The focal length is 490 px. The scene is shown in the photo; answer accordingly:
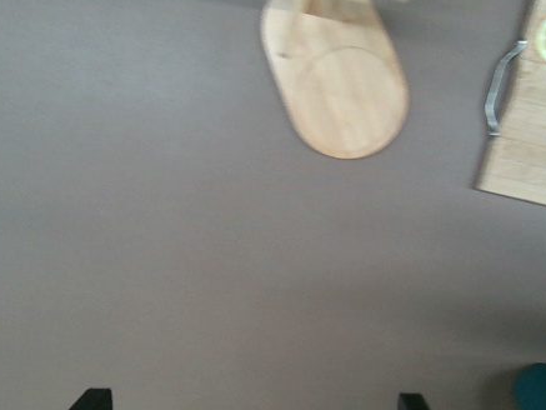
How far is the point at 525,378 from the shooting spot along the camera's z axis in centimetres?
60.7

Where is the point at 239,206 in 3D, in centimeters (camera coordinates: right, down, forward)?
(-4.2, 0.3, 60.9)

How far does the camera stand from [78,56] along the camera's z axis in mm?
596

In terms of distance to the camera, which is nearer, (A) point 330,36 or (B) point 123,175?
(A) point 330,36

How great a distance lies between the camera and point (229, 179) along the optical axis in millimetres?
605

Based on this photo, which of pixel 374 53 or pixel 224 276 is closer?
pixel 374 53

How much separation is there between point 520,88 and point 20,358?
0.724 metres

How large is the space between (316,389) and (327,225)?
0.736 feet

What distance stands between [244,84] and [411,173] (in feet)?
0.752

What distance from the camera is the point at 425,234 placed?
0.601 meters

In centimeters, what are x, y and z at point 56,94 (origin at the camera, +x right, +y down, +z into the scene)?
(-26.3, -13.4, 60.4)

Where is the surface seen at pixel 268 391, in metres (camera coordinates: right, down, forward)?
(-0.007, 0.253, 0.640)

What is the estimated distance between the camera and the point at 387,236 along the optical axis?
60.4 cm

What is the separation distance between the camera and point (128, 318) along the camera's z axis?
2.091 ft

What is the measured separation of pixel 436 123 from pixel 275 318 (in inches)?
12.43

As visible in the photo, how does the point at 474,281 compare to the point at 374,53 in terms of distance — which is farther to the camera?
the point at 474,281

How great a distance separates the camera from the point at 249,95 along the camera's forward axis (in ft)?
1.938

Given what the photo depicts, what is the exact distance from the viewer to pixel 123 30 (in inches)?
23.21

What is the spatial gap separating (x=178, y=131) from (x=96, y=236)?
172 millimetres

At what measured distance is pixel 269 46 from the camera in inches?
22.63

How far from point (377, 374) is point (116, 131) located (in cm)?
45.8
